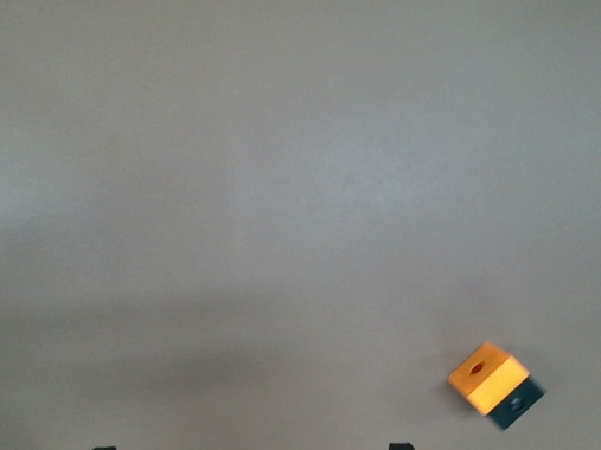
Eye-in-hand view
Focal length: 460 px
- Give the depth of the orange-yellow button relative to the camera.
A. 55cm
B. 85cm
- A
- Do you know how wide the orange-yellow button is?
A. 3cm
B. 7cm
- B
